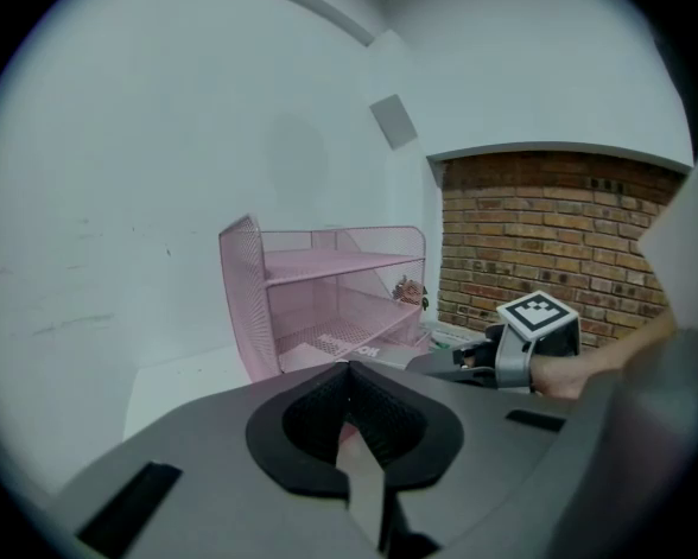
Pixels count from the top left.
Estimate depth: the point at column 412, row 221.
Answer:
Close to 74.0 centimetres.
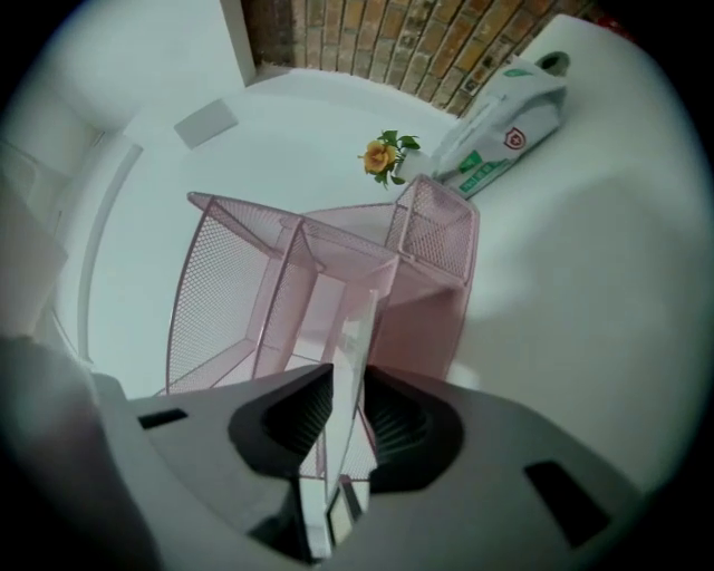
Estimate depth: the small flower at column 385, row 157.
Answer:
Close to 24.9 centimetres.
